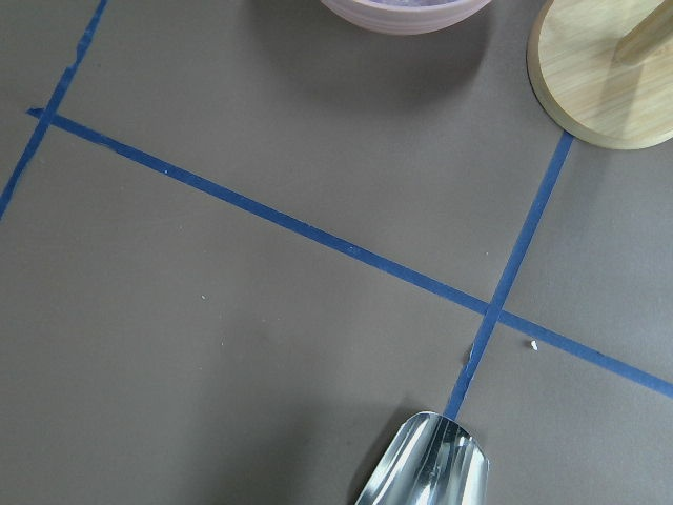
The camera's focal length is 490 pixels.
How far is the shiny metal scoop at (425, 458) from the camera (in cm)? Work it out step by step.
True size: about 7.9 cm
Endpoints: (382, 458), (487, 458)
Apparent size = 487 - 382 = 105 px
Depth = focal length * true size / apparent size = 490 * 7.9 / 105 = 36.9 cm
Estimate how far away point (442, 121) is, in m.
0.396
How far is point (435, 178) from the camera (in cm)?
39.2
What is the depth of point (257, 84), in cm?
40.2
